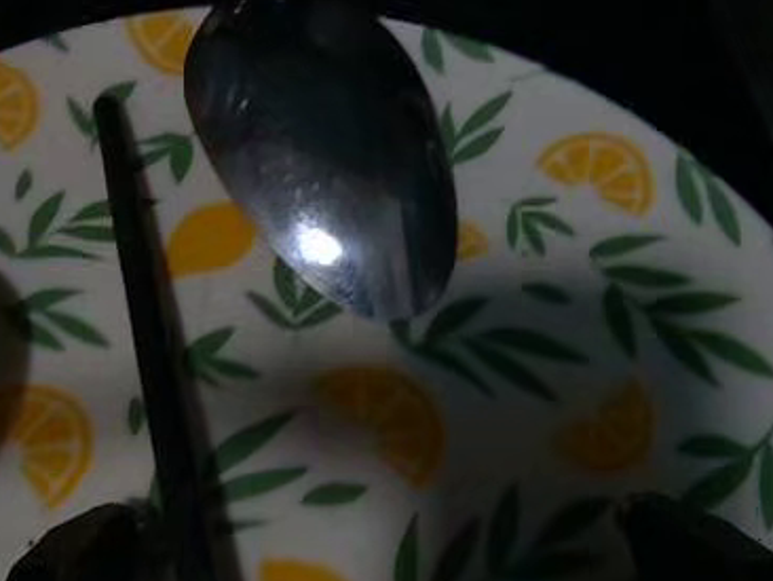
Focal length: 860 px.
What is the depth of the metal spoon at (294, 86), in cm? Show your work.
Real size: about 3.7 cm
Opposite edges: (204, 147), (383, 27)
Size in the image = sqrt((383 - 204)^2 + (147 - 27)^2) = 216 px
Distance from the camera = focal length * real size / size in the image = 860 * 3.7 / 216 = 14.7 cm
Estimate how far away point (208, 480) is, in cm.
11.9
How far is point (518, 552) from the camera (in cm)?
11.6
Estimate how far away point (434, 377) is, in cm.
12.7
